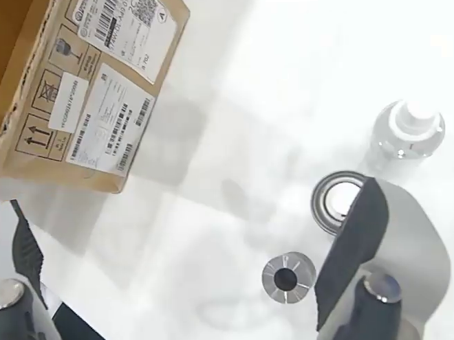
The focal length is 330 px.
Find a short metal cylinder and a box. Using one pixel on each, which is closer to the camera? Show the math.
Short metal cylinder: at (288, 276), depth ~ 27.2 cm
Box: at (13, 31), depth ~ 51.8 cm
Compare the depths: 27.2 < 51.8
Closer: short metal cylinder
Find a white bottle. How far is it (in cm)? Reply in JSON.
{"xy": [407, 130], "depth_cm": 18.0}
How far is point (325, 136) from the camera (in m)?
0.314
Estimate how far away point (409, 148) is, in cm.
19.1
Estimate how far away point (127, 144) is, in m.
0.382
